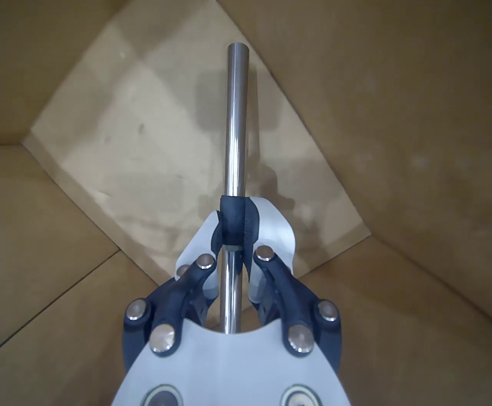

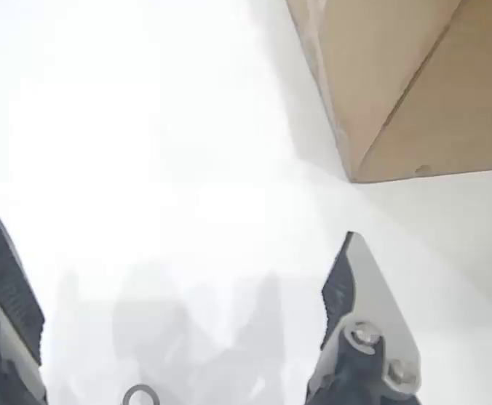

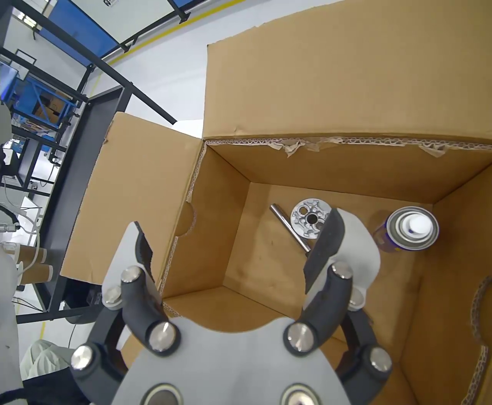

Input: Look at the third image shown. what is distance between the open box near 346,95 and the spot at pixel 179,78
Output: roughly 2027 mm
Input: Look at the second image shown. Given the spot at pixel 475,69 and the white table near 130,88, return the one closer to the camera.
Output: the spot at pixel 475,69
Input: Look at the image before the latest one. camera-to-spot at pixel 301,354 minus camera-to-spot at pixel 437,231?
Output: roughly -37 mm
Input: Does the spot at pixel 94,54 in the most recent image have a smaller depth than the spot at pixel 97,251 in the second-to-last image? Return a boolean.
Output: false
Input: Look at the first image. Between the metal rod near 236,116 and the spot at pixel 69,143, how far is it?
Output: roughly 168 mm
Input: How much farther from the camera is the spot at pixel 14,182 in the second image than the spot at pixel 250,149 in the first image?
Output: 53 mm
